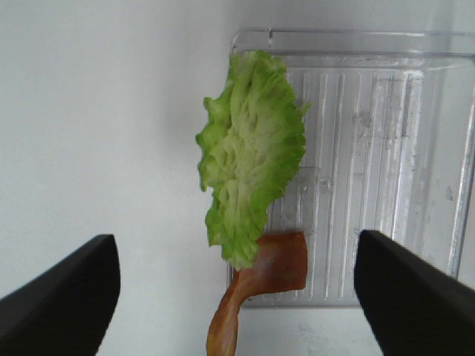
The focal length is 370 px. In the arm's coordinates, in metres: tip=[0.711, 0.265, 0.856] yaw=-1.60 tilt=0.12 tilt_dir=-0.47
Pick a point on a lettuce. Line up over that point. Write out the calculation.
Lettuce: at (252, 155)
Going straight down, the gripper lands at: (228, 203)
Error right in the image ≈ 0.016 m
Error up in the image ≈ 0.011 m
Image right, in the arm's axes = (cos(yaw), sin(yaw)) = (cos(-1.60), sin(-1.60)) = (-0.029, -1.000)
Image up, in the arm's axes = (-sin(yaw), cos(yaw)) = (1.000, -0.029)
Move = error right · image right + error up · image up = 0.016 · (-0.029, -1.000) + 0.011 · (1.000, -0.029) = (0.011, -0.016) m
Target = tip + move = (0.711, 0.265) + (0.011, -0.016) = (0.722, 0.249) m
Length of the move = √(0.011² + (-0.016)²) = 0.019 m
Lined up already (within 0.02 m)? 0.019 < 0.02, so yes
